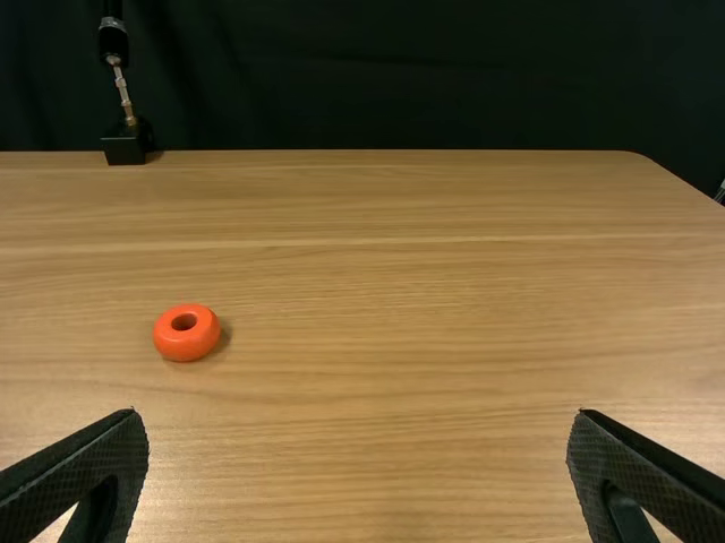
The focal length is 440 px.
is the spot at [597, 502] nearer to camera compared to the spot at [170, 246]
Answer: Yes
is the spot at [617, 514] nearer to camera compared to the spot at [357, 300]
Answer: Yes
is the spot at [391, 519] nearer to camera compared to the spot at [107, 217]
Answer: Yes
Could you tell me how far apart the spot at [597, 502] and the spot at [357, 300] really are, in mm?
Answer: 273
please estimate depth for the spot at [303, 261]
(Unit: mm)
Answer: 391
